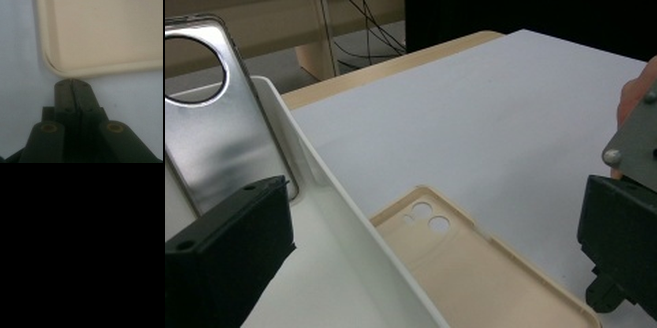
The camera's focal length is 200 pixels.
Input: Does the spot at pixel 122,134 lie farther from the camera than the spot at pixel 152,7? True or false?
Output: false
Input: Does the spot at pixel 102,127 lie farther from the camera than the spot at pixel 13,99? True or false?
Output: false
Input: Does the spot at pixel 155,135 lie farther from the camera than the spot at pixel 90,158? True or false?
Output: true
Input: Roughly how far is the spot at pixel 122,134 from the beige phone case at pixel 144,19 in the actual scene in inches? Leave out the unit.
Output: 3
